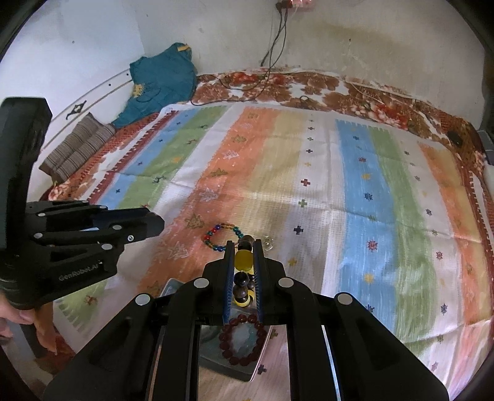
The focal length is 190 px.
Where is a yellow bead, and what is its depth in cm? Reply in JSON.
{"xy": [244, 258], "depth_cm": 11.3}
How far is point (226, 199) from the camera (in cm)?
37.6
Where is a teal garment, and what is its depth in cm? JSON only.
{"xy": [167, 78], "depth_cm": 76.7}
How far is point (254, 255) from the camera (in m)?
0.10
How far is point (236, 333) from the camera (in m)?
0.21
